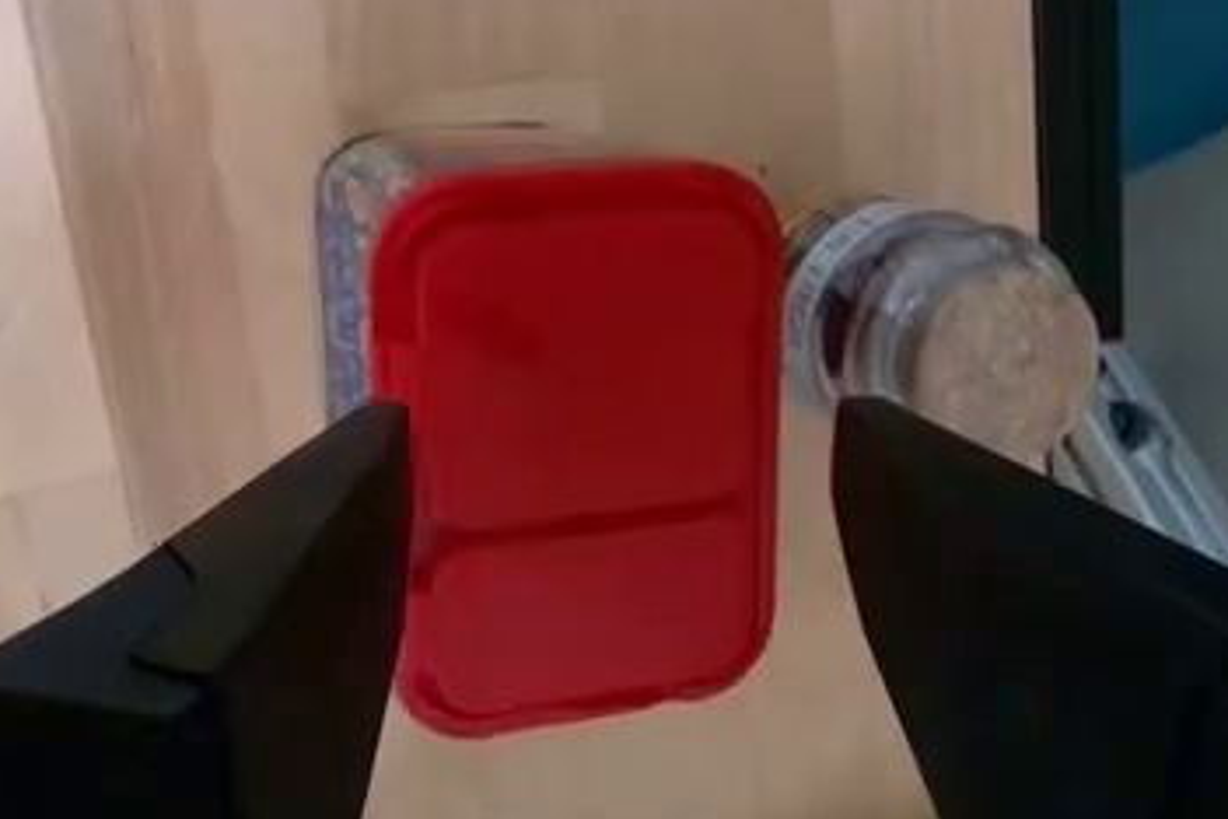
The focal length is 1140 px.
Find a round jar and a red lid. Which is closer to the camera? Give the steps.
Round jar: at (932, 306), depth ≈ 16.3 cm
Red lid: at (575, 281), depth ≈ 12.1 cm
Compare the depths: 12.1 < 16.3
Answer: red lid
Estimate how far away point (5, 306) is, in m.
0.184
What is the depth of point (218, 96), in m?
0.187
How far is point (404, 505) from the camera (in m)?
0.102
